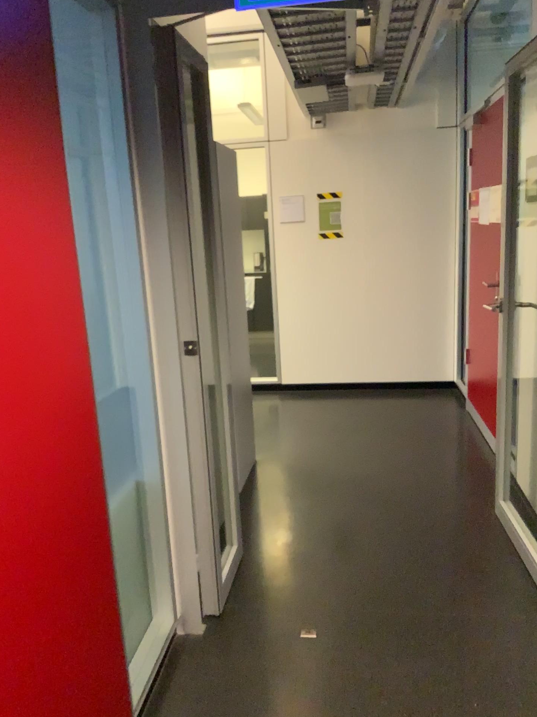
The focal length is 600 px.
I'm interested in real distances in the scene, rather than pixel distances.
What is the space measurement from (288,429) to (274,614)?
2137 millimetres

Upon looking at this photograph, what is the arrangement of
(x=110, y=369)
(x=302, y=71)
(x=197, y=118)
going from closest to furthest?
(x=110, y=369)
(x=197, y=118)
(x=302, y=71)

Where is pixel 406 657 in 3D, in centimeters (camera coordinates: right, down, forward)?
(47, 101, 206)

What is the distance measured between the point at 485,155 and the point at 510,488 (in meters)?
1.56

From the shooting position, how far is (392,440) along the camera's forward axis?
13.4ft

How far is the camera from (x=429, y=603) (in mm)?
2340

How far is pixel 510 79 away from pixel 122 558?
2.43 m

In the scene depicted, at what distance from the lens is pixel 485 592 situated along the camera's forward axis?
7.87 ft

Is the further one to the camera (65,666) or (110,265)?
(110,265)

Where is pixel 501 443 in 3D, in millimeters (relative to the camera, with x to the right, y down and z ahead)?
(1255, 455, 3253)

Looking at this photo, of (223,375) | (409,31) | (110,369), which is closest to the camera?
(110,369)

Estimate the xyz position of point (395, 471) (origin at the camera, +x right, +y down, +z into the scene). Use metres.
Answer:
(0.75, 0.67, 3.58)

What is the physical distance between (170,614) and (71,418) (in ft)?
3.78

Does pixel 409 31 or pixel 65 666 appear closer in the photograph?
pixel 65 666

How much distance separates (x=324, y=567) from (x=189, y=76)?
2.02 m

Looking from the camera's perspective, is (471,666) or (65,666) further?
(471,666)

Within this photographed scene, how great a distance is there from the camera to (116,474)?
2.11 metres

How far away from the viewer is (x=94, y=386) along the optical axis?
205 cm

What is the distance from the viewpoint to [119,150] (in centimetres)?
188

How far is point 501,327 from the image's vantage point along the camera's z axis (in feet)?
10.2

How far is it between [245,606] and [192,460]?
0.67 meters

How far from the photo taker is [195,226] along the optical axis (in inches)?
81.8

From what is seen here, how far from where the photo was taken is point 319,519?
304 cm
